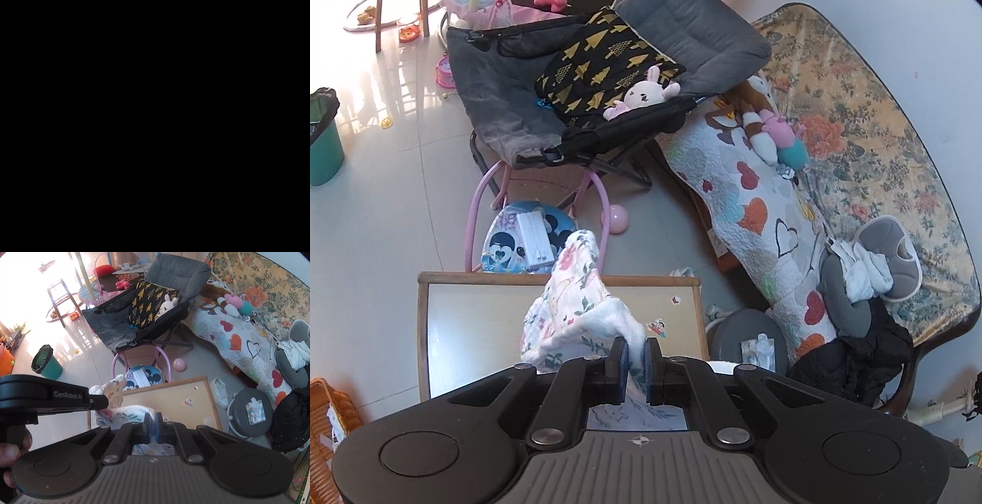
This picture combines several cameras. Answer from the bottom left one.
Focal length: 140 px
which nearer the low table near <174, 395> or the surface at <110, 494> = The surface at <110, 494>.
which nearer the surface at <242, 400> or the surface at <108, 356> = The surface at <242, 400>.
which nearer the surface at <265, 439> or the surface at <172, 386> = The surface at <172, 386>.
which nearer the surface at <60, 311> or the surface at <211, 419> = The surface at <211, 419>.
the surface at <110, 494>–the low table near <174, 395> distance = 49.5 cm.
